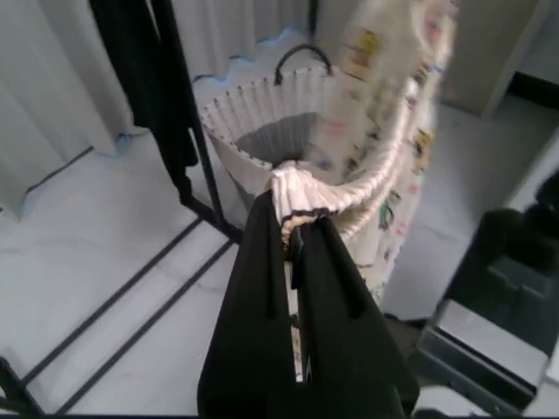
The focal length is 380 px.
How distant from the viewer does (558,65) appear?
1442 mm

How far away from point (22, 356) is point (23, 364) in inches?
0.95

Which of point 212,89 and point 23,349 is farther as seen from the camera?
point 212,89

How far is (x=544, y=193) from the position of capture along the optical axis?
528mm

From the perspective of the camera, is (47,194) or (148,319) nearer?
(148,319)

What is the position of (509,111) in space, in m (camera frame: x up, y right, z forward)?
(0.381, 0.888, 1.546)

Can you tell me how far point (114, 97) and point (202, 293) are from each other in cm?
78.7

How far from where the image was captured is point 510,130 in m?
1.479

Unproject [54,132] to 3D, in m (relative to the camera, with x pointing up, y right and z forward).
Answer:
(0.276, -0.803, 1.299)

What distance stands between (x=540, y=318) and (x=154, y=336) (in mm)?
861

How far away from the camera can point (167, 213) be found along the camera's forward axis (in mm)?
1260

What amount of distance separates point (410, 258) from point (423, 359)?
63.2cm

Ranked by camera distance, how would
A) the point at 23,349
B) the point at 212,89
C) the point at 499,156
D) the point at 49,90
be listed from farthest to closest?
the point at 212,89
the point at 499,156
the point at 49,90
the point at 23,349

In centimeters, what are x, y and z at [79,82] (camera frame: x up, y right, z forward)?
(41.6, -65.1, 119.5)

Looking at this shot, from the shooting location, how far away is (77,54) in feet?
3.817

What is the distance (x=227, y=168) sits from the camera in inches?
35.50

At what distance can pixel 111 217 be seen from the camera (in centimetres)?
125.6

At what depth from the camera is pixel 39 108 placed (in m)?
1.216

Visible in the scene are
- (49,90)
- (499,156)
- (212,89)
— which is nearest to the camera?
(49,90)

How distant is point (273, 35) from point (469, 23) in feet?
2.979

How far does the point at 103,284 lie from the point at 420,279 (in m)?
0.928

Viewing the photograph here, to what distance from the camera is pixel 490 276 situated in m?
0.593

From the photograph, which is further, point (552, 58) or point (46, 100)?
point (552, 58)
